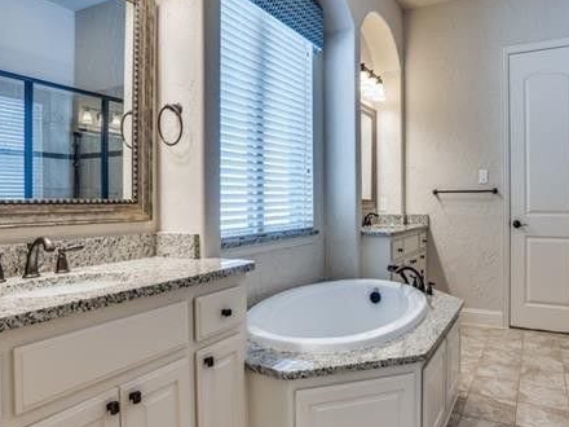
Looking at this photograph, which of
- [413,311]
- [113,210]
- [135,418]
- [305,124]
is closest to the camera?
[135,418]

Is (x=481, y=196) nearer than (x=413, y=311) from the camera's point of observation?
No

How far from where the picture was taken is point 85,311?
1033 mm

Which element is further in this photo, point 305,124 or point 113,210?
point 305,124

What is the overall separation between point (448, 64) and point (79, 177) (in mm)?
3205

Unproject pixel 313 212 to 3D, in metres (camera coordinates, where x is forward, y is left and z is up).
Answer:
(2.96, -0.21, 0.00)

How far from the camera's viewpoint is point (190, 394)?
1331 mm

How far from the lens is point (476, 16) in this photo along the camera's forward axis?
3.52 meters

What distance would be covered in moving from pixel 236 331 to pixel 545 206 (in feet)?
9.45

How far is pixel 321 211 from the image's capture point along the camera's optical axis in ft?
9.97

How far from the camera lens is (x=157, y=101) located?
1.83 m

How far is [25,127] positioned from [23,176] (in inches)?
6.1

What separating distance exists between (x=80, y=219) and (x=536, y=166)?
3.24 meters

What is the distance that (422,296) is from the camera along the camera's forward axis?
2.26 m

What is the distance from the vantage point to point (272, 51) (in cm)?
256

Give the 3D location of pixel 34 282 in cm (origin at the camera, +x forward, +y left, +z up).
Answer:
(134, 72, -20)

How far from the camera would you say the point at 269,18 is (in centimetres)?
252

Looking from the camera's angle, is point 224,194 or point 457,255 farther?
point 457,255

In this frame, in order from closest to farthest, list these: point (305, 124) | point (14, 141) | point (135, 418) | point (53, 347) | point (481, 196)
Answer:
point (53, 347), point (135, 418), point (14, 141), point (305, 124), point (481, 196)

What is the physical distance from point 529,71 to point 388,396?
3009 mm

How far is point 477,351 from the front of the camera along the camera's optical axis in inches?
117

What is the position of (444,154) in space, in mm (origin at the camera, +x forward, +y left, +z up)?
(3651, -1427, 524)

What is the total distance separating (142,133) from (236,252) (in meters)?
0.76
